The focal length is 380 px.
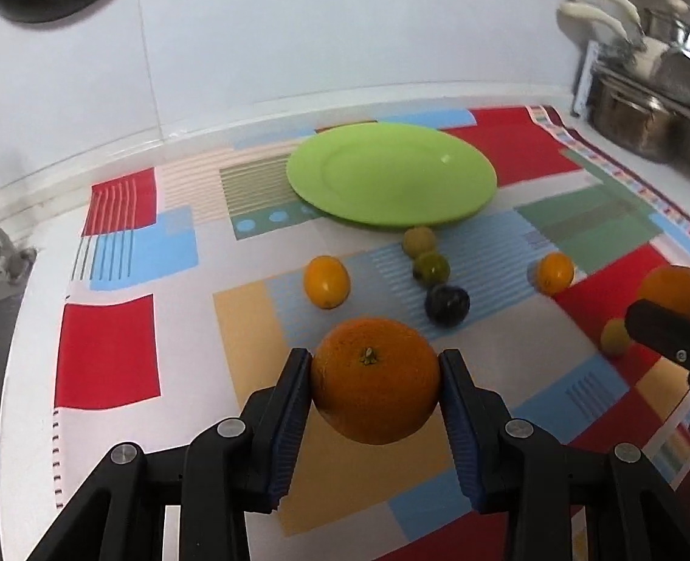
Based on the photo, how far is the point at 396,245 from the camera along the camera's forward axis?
1.023ft

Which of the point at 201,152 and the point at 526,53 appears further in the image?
the point at 526,53

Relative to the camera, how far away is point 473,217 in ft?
1.112

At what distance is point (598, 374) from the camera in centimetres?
21.2

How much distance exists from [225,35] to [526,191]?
15.16 inches

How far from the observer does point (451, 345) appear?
0.782 feet

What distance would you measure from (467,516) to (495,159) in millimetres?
405

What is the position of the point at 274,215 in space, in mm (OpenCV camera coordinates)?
(-67, -60, 344)

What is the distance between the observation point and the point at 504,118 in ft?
1.665

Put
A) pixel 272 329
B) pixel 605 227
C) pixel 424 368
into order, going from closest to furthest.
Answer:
pixel 424 368 → pixel 272 329 → pixel 605 227

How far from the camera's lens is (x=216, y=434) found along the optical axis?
7.4 cm

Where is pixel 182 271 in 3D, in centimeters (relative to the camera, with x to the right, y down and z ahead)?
(-13.7, -0.7, 29.4)

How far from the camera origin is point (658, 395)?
19.1 cm

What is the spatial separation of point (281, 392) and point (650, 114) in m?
0.684

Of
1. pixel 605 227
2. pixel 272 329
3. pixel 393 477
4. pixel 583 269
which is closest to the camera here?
pixel 393 477

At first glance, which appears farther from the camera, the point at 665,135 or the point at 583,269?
the point at 665,135

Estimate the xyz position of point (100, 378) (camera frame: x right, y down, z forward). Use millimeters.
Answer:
(-171, 69, 214)

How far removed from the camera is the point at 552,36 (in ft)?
1.542

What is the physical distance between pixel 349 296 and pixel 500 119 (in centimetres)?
42.1

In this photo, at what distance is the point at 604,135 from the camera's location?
0.526 meters

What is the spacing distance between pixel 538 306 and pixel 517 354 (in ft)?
0.171

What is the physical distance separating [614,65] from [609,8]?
5.28 inches
